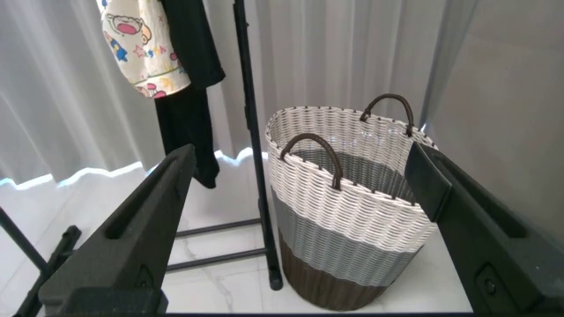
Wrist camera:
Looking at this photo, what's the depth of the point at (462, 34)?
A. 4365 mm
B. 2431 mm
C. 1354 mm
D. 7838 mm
C
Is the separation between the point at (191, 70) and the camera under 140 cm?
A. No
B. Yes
B
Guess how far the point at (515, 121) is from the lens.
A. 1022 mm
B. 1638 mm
A
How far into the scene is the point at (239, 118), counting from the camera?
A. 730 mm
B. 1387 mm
B
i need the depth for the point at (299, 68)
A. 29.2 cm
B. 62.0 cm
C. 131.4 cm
C
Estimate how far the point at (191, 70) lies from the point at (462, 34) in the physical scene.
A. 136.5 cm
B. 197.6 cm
A
